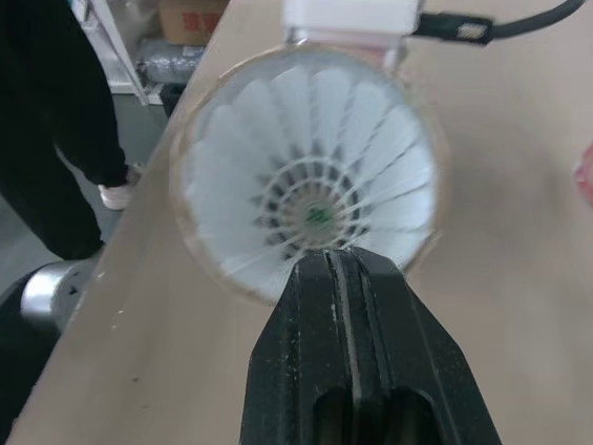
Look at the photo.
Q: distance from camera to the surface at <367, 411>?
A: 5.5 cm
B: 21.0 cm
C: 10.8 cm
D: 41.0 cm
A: A
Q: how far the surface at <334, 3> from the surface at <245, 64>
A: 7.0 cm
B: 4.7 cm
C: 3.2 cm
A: B
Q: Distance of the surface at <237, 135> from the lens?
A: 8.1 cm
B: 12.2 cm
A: B
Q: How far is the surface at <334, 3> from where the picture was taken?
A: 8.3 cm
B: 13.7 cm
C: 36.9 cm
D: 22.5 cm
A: B
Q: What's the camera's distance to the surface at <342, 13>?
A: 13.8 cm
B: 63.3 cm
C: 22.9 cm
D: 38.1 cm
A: A
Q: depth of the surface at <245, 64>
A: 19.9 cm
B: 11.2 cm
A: B
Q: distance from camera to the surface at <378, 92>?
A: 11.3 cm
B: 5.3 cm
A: A
